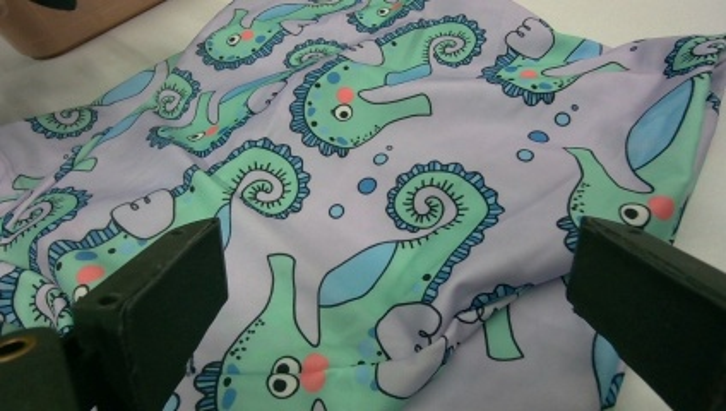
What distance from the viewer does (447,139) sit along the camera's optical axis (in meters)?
0.156

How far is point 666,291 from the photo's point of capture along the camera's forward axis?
0.062m

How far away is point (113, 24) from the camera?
12.58 inches

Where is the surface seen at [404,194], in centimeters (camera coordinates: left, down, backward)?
(-1.7, -0.5, -14.4)

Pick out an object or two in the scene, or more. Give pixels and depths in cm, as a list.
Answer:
- fabric [368,154]: 15.7 cm

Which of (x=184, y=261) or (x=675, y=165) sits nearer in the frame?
(x=184, y=261)

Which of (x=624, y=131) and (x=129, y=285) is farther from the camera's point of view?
(x=624, y=131)

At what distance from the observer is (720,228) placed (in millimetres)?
128

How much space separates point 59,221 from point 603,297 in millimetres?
192

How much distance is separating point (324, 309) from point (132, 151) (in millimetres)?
131

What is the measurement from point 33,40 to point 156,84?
0.473ft

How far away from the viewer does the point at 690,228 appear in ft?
0.423

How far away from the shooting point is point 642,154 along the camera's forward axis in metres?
0.129

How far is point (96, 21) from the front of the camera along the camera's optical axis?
12.20 inches

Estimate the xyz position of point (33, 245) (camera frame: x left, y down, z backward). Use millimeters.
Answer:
(132, 16, -148)

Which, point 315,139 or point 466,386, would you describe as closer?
point 466,386

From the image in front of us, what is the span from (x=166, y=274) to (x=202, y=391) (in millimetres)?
60

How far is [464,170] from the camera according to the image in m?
0.143
